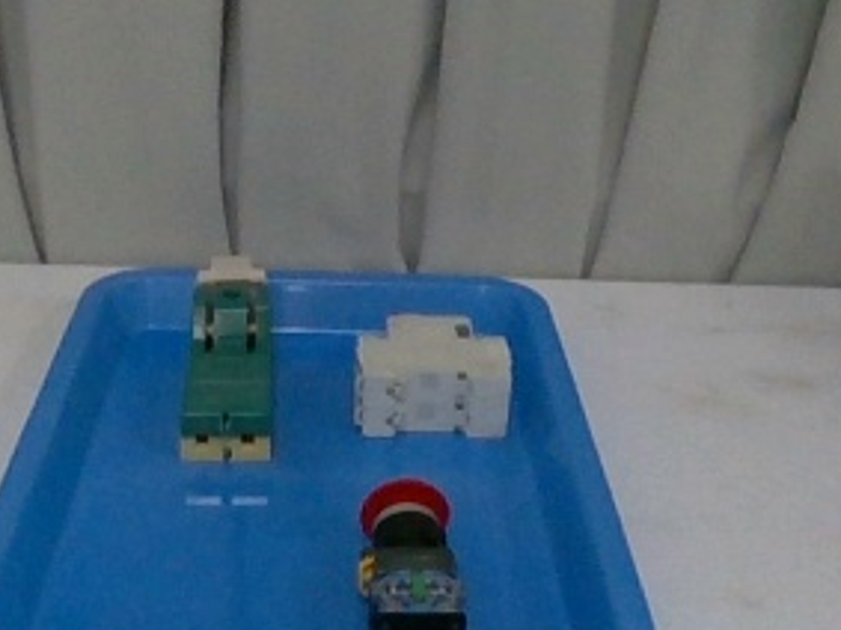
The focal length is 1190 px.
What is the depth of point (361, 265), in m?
0.749
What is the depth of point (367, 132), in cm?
69.5
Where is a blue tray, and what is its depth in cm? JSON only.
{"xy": [126, 566], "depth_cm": 51.7}
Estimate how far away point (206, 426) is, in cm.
56.3
